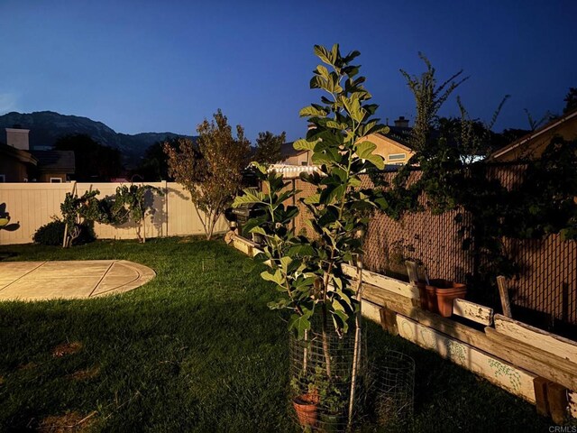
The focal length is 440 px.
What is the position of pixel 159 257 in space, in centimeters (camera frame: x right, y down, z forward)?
(-315, 100, 1079)

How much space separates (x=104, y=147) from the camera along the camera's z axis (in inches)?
1932

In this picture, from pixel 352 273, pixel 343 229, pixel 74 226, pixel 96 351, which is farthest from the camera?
pixel 74 226

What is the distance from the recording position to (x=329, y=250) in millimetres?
3281

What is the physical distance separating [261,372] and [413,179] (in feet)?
12.9

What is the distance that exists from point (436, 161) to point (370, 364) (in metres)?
3.10

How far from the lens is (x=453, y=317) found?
5.13m

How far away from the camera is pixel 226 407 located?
3566 mm

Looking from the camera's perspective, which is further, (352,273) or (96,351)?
(352,273)

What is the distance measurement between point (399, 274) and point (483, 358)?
3.26 metres

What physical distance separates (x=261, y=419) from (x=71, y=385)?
1832mm

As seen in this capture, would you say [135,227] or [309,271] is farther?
[135,227]

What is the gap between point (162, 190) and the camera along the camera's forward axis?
14.5m

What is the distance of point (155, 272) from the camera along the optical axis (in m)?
9.03

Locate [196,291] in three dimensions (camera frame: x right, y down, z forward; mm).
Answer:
(-1508, 1241, 7297)

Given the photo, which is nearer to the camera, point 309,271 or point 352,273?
point 309,271

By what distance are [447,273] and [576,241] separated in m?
2.15

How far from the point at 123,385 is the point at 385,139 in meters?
17.4

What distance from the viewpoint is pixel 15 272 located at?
29.6 feet

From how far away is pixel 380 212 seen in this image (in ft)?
25.8

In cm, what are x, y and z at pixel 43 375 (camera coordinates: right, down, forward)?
(-230, 149, 416)

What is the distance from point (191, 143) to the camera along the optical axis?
1423 cm

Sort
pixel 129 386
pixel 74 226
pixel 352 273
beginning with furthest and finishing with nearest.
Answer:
pixel 74 226 → pixel 352 273 → pixel 129 386
